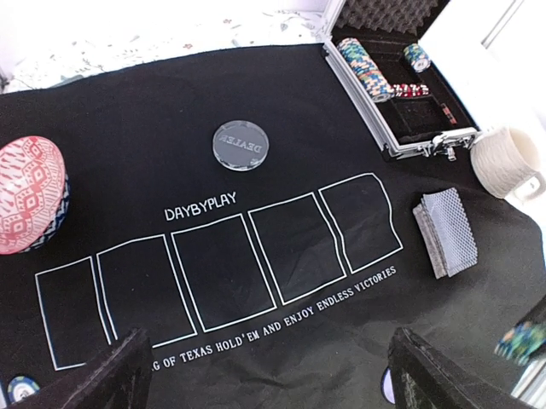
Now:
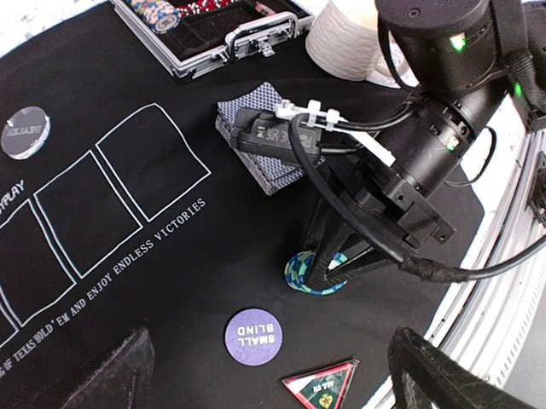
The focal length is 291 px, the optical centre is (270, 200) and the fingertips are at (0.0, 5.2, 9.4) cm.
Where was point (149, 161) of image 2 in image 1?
[364, 223]
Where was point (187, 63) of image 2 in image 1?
[403, 148]
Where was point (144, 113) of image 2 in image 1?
[365, 180]
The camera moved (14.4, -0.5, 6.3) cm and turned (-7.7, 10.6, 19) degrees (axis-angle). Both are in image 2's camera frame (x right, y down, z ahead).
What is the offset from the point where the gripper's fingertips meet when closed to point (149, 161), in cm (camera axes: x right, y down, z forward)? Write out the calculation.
Same point in image 1: (364, 223)
Lens distortion: too large to triangulate
Depth by eye ≈ 23.8 cm
Right of the camera ≈ -10.6 cm
Down from the camera ≈ -3.4 cm
Offset = (right, down, depth) - fingertips = (-10.6, -3.4, 23.8) - (0.0, 5.2, 9.4) = (-10.6, -8.6, 14.4) cm
Would closing now pinch that exact spot? no
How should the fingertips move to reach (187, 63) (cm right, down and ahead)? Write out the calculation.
Same point in image 1: (403, 148)
Lens distortion: too large to triangulate
Depth by eye ≈ 25.8 cm
Right of the camera ≈ -8.2 cm
Down from the camera ≈ -13.6 cm
Offset = (right, down, depth) - fingertips = (-8.2, -13.6, 25.8) - (0.0, 5.2, 9.4) = (-8.2, -18.8, 16.4) cm
Would closing now pinch that exact spot? no
